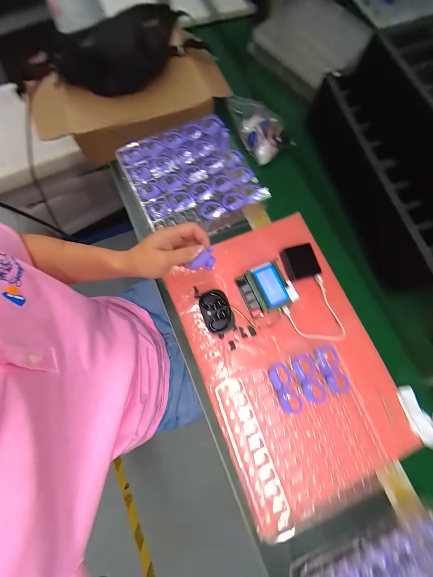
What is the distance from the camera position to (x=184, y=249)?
32.3 cm

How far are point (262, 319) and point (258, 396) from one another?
145 mm

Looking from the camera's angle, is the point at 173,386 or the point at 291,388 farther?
the point at 173,386

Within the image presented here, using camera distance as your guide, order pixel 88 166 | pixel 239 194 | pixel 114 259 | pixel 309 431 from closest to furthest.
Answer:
pixel 114 259
pixel 309 431
pixel 239 194
pixel 88 166

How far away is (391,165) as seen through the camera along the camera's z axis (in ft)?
1.438

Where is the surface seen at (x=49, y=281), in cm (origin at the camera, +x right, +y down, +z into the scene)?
(-25.0, -1.0, 32.0)

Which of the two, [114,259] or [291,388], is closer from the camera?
[114,259]

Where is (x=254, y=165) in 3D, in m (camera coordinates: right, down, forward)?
(0.099, -0.316, 0.549)

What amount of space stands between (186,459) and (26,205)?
1399mm

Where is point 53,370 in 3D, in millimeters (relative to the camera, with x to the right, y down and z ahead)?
(-206, 103, 270)

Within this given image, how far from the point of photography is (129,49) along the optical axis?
497mm

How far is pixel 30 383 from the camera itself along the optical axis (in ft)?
0.721

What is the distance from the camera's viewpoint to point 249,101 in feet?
1.674

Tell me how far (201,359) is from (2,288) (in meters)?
0.314

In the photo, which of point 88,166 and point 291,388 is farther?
point 88,166

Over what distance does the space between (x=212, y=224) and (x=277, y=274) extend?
0.562ft

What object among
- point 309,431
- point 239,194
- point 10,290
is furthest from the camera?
point 239,194

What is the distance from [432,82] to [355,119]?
0.120 meters

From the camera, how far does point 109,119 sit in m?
0.461

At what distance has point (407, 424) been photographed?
40.0 cm

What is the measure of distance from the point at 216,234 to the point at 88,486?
450 mm

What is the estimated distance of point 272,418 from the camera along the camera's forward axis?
383 millimetres

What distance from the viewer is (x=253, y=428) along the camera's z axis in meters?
0.379
